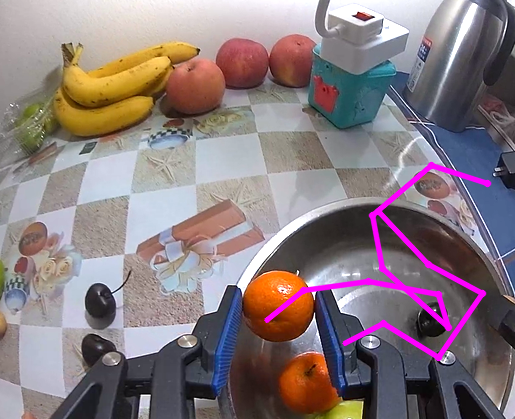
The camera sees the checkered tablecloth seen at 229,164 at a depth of 0.245 m.
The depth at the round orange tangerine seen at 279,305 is 0.107 m.
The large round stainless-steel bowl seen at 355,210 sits 0.181 m from the camera.
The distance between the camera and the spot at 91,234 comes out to 0.203 m.
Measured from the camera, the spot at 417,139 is 0.279 m away.
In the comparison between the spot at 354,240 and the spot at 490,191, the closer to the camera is the spot at 354,240.
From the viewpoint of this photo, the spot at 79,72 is 0.251 m away.
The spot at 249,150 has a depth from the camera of 0.255 m.
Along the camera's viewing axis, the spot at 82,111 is 0.263 m out.
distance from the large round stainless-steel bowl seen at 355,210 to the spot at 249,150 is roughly 0.124 m
